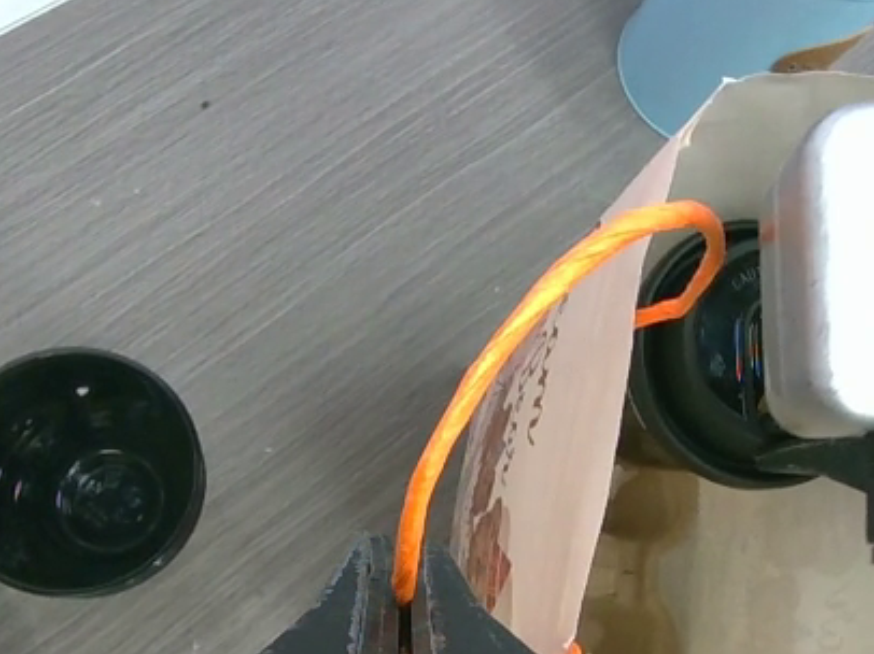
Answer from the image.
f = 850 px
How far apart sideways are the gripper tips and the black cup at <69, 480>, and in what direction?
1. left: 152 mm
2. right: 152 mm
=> 1.
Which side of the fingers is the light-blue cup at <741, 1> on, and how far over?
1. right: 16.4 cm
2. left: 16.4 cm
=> 1.
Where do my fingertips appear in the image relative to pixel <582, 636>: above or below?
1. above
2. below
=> 1.
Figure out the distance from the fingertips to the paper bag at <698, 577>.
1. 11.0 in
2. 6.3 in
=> 1.
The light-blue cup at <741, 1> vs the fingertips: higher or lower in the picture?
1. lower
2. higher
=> 2.
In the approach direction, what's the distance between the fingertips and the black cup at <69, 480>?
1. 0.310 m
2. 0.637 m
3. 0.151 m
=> 3.
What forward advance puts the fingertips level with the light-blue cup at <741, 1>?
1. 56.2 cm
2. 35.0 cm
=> 2.
